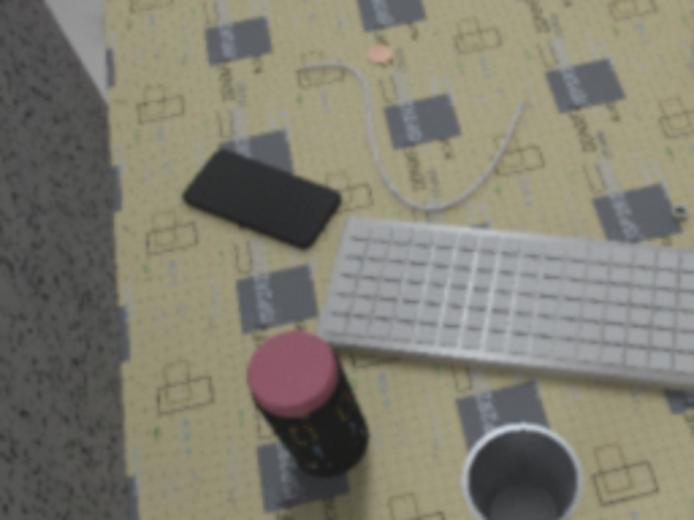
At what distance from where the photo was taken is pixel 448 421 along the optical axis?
2.259 ft

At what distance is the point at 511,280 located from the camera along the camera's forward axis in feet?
2.399

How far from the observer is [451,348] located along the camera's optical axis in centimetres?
70.9

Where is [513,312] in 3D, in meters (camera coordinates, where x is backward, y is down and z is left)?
(-0.716, 0.045, -0.138)

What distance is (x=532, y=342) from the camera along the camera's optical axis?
695mm

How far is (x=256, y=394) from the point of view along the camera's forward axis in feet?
1.927

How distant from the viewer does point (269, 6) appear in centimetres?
99.7

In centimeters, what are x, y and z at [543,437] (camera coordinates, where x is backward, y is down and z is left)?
(-58.8, 12.3, -13.5)

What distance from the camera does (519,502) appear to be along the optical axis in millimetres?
636

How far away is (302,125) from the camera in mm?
893

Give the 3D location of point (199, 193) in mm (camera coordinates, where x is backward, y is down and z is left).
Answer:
(-857, -57, 132)

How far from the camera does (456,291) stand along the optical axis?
0.735 metres
